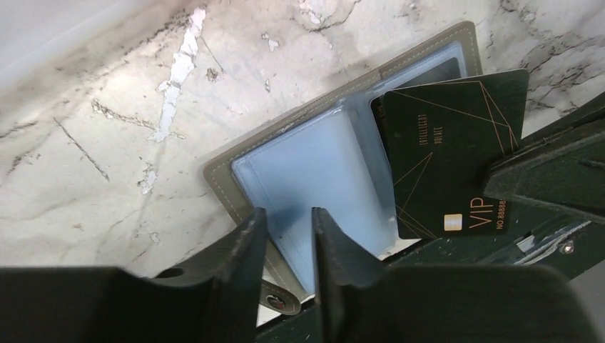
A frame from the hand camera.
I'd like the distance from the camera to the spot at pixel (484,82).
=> 12.2 cm
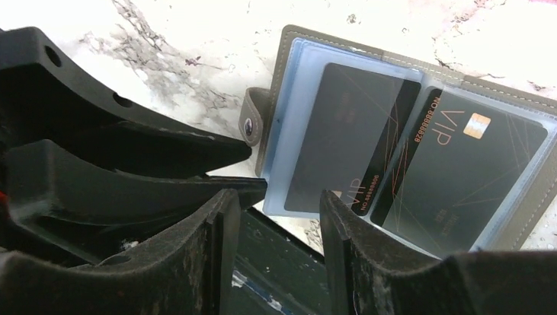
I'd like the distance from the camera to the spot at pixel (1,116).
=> 9.9 cm
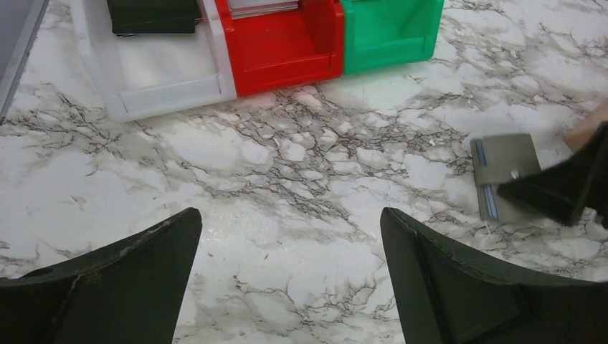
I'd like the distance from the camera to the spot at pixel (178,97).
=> 30.4 cm
